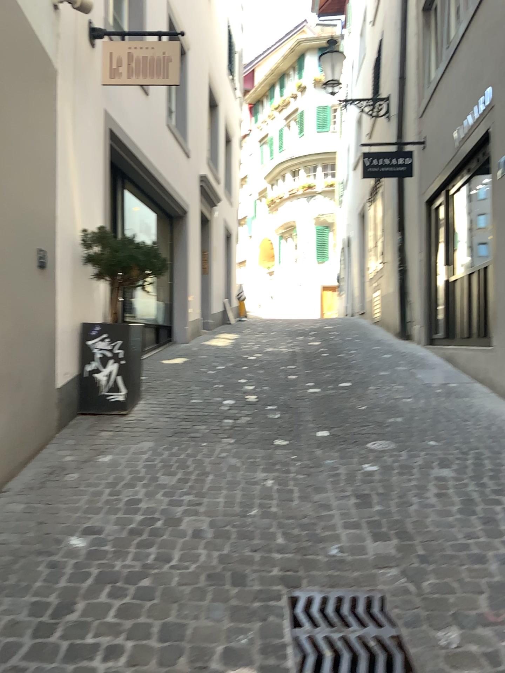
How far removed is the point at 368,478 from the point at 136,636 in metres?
1.76

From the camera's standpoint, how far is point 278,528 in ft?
8.75

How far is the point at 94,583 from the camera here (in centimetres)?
218

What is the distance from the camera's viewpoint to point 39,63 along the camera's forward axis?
3.65 meters

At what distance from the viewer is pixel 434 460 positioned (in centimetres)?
352

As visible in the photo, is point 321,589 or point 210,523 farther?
point 210,523

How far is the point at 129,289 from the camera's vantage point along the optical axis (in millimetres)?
4949

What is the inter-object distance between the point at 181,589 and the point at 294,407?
9.51ft

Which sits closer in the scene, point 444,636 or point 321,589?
point 444,636

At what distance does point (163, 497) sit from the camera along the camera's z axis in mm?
2988

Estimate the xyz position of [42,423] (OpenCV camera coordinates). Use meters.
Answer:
(-1.42, 0.60, 3.77)

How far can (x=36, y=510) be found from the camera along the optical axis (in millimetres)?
2820

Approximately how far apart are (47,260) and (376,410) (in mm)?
2873

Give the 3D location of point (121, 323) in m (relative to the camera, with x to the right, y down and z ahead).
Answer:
(-1.12, -0.09, 4.72)

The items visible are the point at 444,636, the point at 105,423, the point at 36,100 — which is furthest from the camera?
the point at 105,423

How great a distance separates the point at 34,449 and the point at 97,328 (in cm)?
134

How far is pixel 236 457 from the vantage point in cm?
364

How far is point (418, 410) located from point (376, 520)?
6.96ft

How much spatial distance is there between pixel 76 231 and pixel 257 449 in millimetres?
2374

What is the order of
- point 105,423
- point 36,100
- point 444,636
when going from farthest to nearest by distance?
point 105,423
point 36,100
point 444,636

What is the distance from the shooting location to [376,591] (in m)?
2.16

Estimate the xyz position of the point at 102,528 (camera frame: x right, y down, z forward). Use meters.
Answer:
(-0.71, 0.91, 2.63)

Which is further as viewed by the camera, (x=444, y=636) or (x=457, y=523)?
(x=457, y=523)
